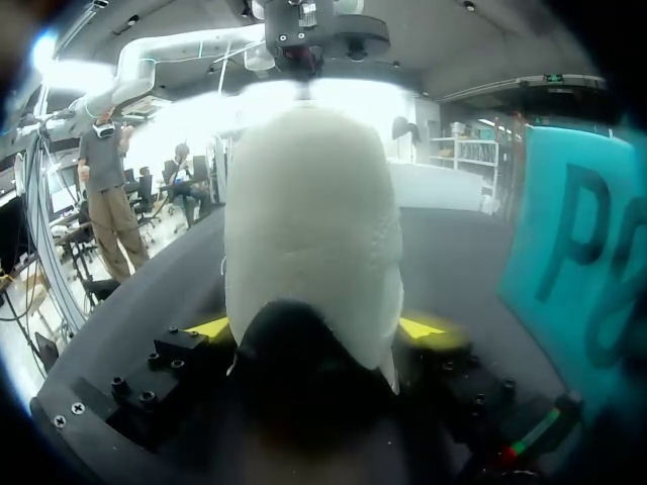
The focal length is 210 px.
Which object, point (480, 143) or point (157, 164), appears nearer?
point (480, 143)

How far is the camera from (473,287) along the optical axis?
162 mm

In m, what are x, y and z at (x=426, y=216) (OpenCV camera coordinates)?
(0.215, -0.056, 0.377)

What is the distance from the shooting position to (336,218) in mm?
58

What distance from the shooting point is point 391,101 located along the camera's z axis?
12.394ft

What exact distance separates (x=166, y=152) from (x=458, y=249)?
493.5cm

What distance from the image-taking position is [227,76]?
9.941 feet

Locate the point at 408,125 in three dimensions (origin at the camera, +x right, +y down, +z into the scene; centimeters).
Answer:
(210.1, -272.0, 398.0)

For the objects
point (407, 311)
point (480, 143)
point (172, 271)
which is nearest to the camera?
point (407, 311)

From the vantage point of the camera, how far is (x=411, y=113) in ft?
12.824

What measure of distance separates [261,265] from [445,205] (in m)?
0.518

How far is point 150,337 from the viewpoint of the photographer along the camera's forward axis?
11.1 cm

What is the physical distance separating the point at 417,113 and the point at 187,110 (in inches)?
198.71

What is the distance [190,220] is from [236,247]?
2.249 m

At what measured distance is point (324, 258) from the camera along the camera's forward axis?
2.31 inches

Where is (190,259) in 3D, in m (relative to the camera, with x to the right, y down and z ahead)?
(-0.156, 0.017, 0.231)

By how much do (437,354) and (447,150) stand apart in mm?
4824

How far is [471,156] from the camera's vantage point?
2.771 m

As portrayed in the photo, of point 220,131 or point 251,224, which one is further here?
point 220,131

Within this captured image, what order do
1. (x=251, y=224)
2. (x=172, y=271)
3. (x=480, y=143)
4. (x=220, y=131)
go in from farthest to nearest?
(x=480, y=143) → (x=220, y=131) → (x=172, y=271) → (x=251, y=224)

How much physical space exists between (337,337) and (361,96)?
4.976m

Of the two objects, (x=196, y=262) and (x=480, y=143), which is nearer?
(x=196, y=262)

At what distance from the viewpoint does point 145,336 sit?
0.365ft
